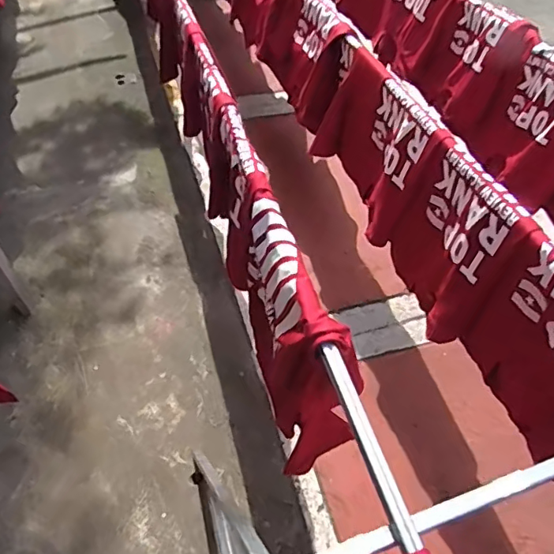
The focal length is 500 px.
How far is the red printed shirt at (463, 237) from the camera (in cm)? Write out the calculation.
Endpoints: (450, 134), (553, 258)
Real size ≈ 34.8 cm
Size in pixels = √((553 − 450)² + (258 − 134)²) = 161 px
Distance from the camera = focal length × real size / size in pixels = 500 × 34.8 / 161 = 108.1 cm
